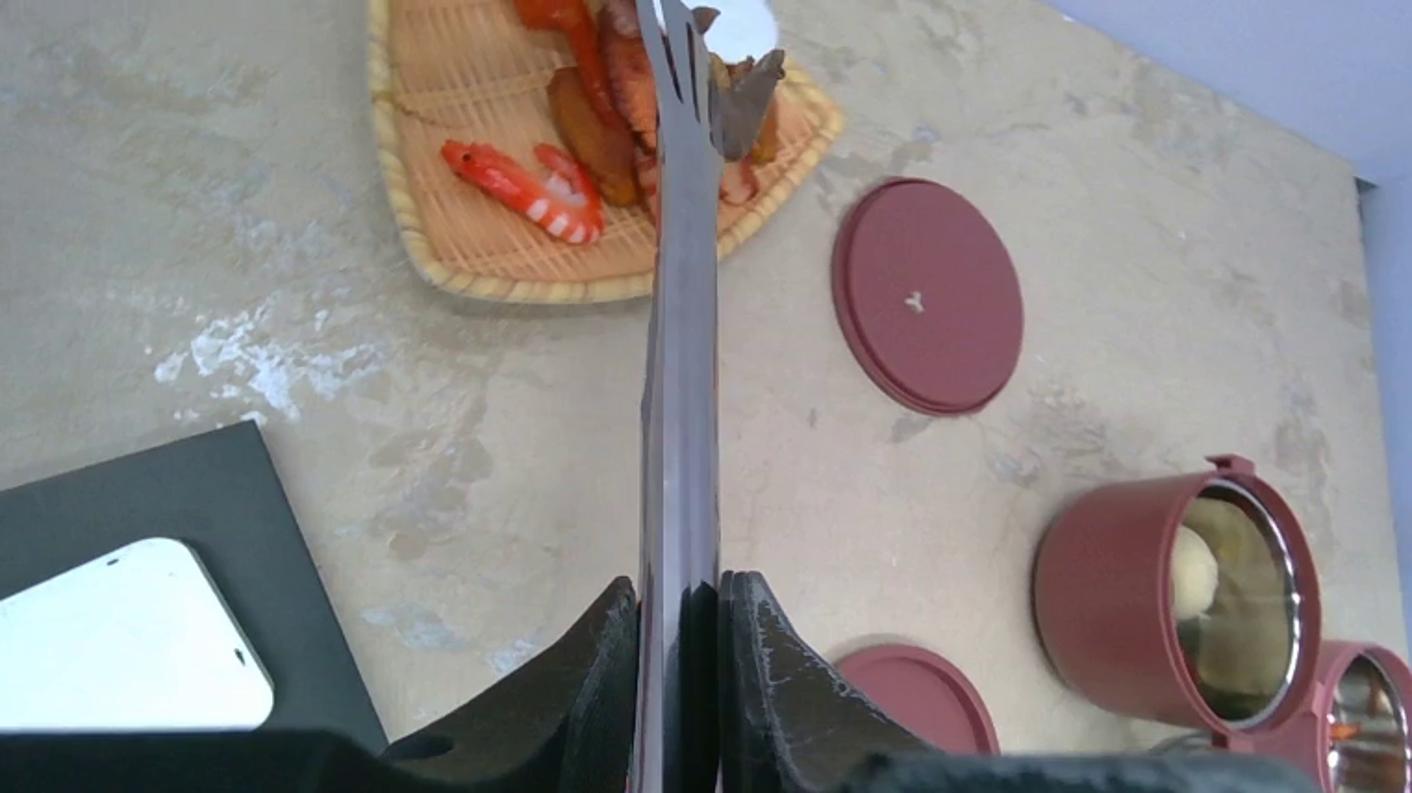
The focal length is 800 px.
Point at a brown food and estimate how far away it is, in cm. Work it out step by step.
Position in the image: (599, 143)
Endpoints: (552, 76), (640, 197)
Apparent span = sqrt((640 - 552)^2 + (197 - 76)^2) = 150 px
Real span: about 6.7 cm
Distance = focal length * real span / apparent span = 800 * 6.7 / 150 = 35.7 cm
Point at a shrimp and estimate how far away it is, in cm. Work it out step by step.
Position in the image: (562, 204)
Endpoints: (478, 142), (603, 222)
Apparent span = sqrt((603 - 478)^2 + (222 - 142)^2) = 148 px
Real span: about 6.1 cm
Distance = focal length * real span / apparent span = 800 * 6.1 / 148 = 33.0 cm
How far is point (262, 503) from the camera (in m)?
0.283
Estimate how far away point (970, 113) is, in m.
0.522
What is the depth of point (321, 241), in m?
0.326
